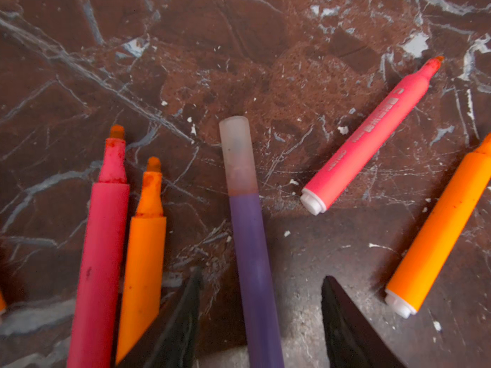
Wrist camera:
If a left-to-right scan line sweeps across the photo, does it pass the gripper before or after the pink pen at column 102, row 237?
=> after
Someone behind the camera is looking at the pink pen at column 102, row 237. Which way should they turn their head to see the purple pen at column 253, row 256, right or left?
=> right
If a reach ended at the orange pen at column 142, row 256 instead of the translucent pen cap at column 237, row 153, which way must the arm go to fix it, left or right?
=> right
Sweeping your gaze down the frame from its upper edge, which would you notice first, the pink pen at column 102, row 237 or the translucent pen cap at column 237, row 153?
=> the translucent pen cap
In top-left-origin pixel coordinates, is the y of the translucent pen cap at column 237, row 153 minus the y of the pink pen at column 102, row 237 positive or negative?
=> negative
From the camera's viewpoint, would 'go left of the orange pen at column 142, row 256' be a good hint for finding the translucent pen cap at column 237, row 153?
=> no
